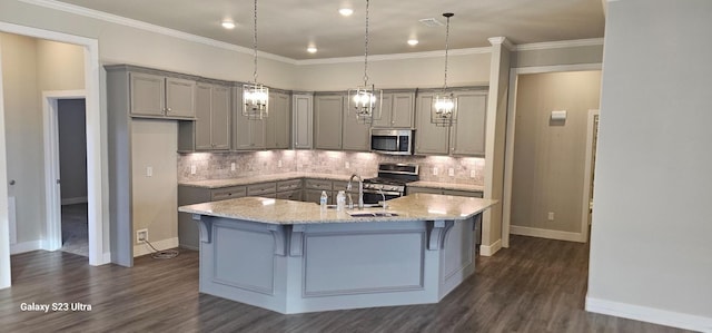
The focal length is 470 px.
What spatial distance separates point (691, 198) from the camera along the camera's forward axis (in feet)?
13.2

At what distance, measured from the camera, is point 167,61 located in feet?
20.7

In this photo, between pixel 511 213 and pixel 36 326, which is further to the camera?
pixel 511 213

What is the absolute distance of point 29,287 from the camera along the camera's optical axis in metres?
4.76

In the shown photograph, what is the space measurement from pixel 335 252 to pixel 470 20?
3.09 meters

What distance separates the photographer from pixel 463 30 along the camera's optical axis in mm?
5871

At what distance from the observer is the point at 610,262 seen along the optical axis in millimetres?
4340

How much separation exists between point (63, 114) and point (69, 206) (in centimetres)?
205

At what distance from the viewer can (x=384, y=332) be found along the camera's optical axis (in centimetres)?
387

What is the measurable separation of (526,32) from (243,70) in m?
4.30

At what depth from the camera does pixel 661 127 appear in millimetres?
4098

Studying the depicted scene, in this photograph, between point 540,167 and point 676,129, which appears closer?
point 676,129

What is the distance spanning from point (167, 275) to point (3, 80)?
130 inches

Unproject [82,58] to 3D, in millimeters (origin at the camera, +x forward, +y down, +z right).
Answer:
(5973, -1384, -3502)

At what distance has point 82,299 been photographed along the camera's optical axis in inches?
177

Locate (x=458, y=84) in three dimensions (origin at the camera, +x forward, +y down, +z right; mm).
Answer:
(6879, -1216, 1520)

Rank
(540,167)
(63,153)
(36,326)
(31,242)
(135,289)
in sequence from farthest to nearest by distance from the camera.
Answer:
(63,153), (540,167), (31,242), (135,289), (36,326)

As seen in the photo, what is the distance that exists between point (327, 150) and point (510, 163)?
3.15m

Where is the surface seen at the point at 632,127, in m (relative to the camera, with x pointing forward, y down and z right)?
(4.20, -0.35, 2.49)

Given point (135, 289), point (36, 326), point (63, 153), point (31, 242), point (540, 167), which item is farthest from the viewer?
point (63, 153)

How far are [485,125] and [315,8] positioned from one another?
3031 millimetres

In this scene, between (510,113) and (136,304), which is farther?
(510,113)

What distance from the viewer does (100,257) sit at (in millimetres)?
5625
